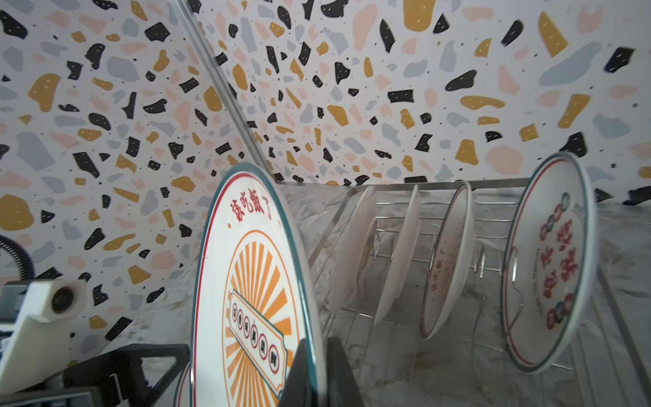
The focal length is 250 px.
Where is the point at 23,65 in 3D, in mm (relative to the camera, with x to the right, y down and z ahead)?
(-594, -254, 480)

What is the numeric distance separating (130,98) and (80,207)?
0.27m

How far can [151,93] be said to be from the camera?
25.31 inches

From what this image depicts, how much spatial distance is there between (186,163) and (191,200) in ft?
0.34

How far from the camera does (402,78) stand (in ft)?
1.62

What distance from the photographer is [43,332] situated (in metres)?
0.20

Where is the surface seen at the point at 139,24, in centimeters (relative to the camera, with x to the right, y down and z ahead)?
(-45.9, -41.2, 61.0)

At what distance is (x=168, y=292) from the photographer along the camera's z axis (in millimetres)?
615

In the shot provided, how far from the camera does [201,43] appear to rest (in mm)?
701

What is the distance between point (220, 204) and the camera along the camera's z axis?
0.19 m

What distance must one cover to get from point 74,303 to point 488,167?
2.093ft

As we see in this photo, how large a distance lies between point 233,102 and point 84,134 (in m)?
0.38

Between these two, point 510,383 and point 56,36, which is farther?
point 56,36

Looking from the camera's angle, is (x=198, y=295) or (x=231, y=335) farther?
(x=198, y=295)

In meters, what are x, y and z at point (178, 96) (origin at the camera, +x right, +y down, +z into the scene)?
(-0.410, -0.277, 0.689)

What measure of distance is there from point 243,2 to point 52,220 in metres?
0.62

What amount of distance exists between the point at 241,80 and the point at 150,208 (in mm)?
419

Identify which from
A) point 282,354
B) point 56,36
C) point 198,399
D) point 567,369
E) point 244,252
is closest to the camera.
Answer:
point 282,354

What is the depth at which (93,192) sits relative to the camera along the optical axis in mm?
569

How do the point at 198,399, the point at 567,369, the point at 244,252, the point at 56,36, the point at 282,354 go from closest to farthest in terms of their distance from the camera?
the point at 282,354 < the point at 244,252 < the point at 198,399 < the point at 567,369 < the point at 56,36

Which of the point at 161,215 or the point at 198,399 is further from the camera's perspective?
the point at 161,215

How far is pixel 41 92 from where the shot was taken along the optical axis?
500mm

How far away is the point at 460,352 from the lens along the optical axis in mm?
314
